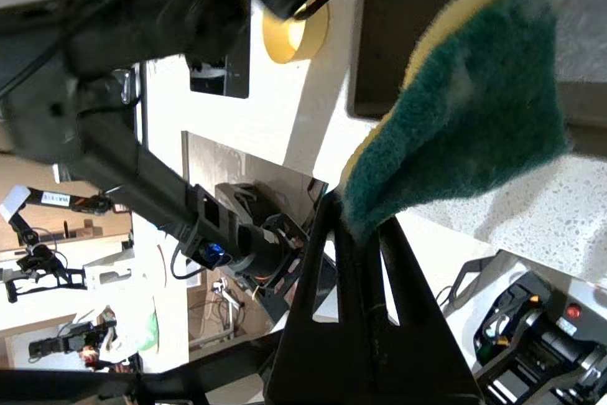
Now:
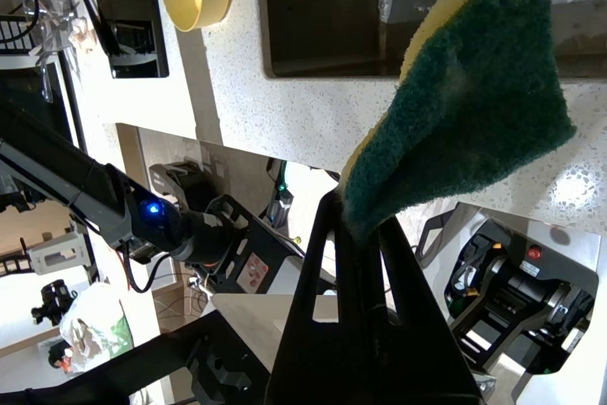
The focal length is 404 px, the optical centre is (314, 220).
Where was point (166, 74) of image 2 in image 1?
[245, 96]
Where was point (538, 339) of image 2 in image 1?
[565, 399]
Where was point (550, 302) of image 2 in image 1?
[584, 363]
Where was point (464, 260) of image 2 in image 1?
[499, 308]
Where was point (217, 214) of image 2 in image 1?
[275, 231]
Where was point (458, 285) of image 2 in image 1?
[489, 332]
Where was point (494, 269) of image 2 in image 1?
[529, 321]
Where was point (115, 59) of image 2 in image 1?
[195, 73]
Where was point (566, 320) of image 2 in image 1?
[598, 384]
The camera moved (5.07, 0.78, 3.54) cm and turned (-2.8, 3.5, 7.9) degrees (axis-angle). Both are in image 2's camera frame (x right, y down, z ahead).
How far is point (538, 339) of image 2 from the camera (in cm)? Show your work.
In image 1: (565, 399)
Lens distortion: small
Corrected for the turn = (565, 399) rotated by (2.8, -3.5, -7.9) degrees = (547, 338)
Disparity in x = 547 - 538 = 9 px, too small to triangulate
Estimated depth: about 106.1 cm
